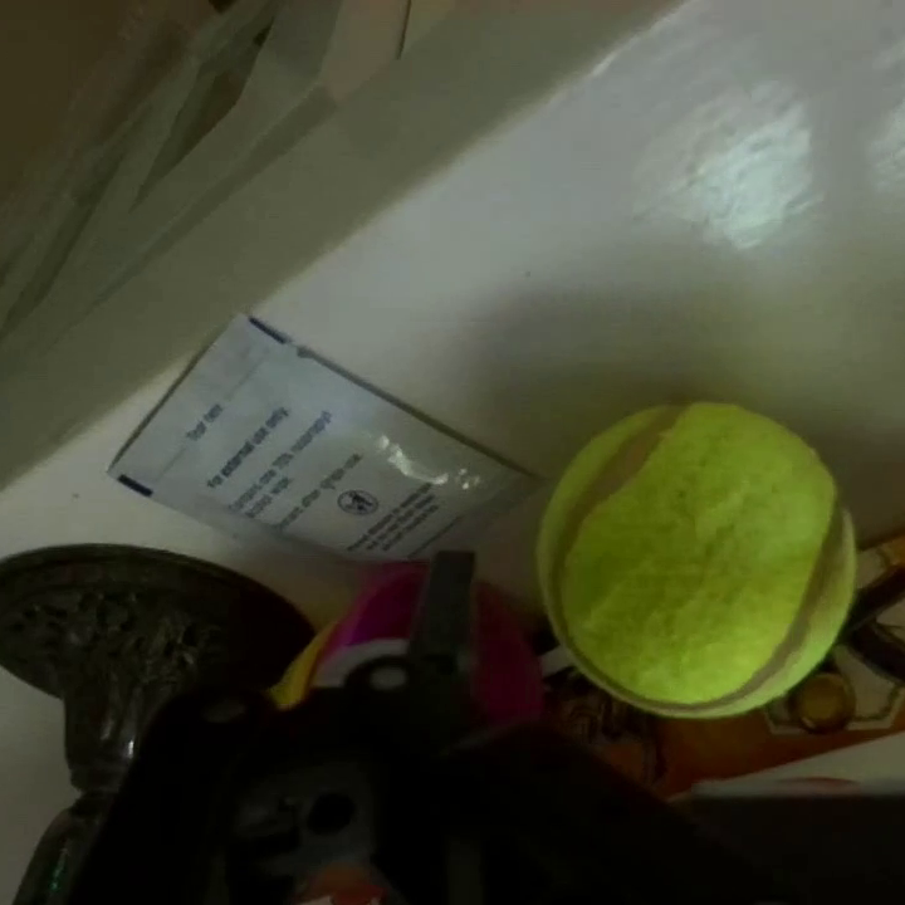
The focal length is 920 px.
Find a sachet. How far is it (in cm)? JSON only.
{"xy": [318, 445], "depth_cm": 20.4}
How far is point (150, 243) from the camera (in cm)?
29.9
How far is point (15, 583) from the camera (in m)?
0.24
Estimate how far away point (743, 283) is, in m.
0.17
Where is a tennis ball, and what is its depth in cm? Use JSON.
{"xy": [696, 559], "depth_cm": 16.5}
